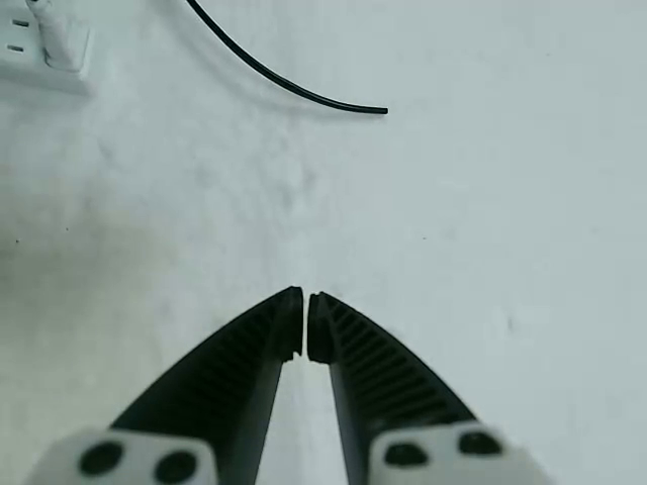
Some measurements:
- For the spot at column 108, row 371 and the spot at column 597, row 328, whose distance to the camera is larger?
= spot at column 597, row 328
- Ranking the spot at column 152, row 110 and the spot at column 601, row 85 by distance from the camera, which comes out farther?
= spot at column 601, row 85
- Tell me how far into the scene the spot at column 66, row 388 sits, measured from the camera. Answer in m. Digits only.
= 0.214
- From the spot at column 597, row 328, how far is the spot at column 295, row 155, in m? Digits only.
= 0.206
